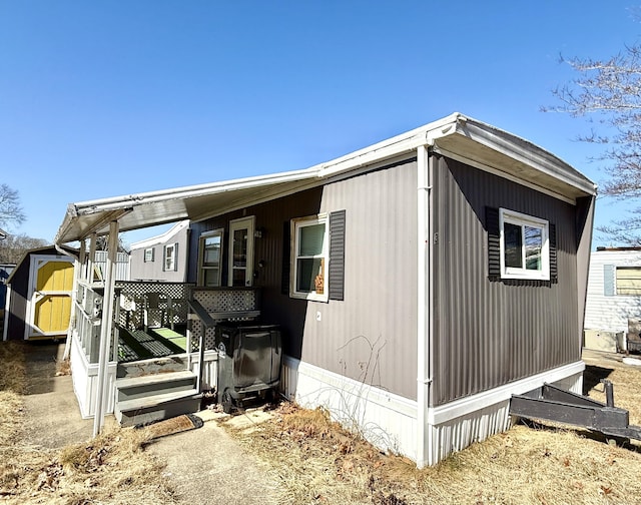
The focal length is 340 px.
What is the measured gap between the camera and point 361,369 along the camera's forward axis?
3.96 meters

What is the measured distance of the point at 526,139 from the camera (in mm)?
4113

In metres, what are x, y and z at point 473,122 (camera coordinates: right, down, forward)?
(1.52, -1.29, 3.41)

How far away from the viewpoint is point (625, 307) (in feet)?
38.0

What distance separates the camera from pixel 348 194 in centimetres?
435

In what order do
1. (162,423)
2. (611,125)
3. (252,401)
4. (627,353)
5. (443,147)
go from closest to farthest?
(443,147)
(162,423)
(252,401)
(611,125)
(627,353)

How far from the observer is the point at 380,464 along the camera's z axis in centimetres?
330

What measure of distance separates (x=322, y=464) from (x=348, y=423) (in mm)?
789

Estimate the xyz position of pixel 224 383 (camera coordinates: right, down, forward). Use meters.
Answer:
(-1.32, 1.81, 4.73)

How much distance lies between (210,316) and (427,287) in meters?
3.18

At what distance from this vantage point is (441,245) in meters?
3.47

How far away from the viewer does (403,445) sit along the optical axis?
11.1ft

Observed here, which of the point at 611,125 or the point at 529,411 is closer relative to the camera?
the point at 529,411

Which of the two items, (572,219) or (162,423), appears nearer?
(162,423)

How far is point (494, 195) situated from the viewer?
4.20m

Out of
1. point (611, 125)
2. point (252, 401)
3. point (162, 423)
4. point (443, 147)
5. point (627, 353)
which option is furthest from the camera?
point (627, 353)

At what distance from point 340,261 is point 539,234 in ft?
9.92

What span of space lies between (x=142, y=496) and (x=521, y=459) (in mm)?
3502

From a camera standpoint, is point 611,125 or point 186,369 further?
point 611,125

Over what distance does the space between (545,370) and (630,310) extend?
9.75 metres

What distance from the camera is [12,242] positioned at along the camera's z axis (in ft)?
98.6

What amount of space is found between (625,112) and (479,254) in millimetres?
8062

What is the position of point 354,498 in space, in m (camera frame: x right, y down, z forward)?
(0.27, 2.00, 2.78)
